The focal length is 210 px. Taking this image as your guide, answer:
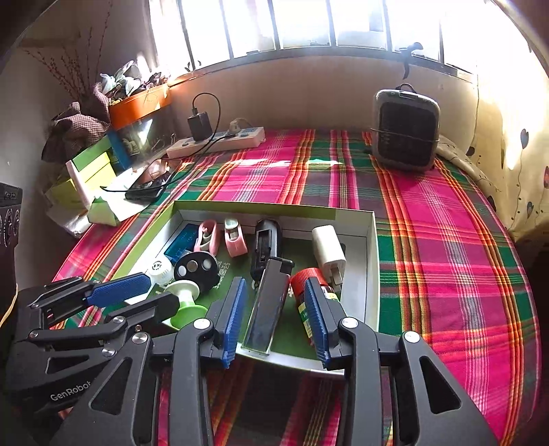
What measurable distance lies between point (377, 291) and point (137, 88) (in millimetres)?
719

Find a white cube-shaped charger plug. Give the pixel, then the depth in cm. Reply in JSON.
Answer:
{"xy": [328, 250], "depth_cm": 16.4}

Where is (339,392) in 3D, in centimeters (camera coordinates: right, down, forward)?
(4.8, 11.6, 11.2)

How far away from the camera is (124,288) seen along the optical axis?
135 mm

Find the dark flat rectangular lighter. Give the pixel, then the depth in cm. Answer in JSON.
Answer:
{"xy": [271, 302], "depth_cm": 15.3}

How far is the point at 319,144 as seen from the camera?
405 millimetres

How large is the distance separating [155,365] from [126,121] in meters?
0.65

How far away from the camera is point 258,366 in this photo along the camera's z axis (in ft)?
0.45

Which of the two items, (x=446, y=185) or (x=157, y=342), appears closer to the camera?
(x=157, y=342)

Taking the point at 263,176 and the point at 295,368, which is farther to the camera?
the point at 263,176

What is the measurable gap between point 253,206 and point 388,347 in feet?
0.61

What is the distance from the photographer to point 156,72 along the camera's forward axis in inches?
17.38

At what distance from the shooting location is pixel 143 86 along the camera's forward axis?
432 mm

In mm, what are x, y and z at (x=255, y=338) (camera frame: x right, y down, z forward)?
(-13, 79, 140)

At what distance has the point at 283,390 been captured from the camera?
0.12 meters

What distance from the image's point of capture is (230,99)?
1.682 ft

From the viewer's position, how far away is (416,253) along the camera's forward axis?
7.30 inches

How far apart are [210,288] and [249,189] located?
17.2 cm

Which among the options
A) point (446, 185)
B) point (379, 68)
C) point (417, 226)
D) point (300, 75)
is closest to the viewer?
point (417, 226)

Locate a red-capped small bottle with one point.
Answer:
(304, 276)
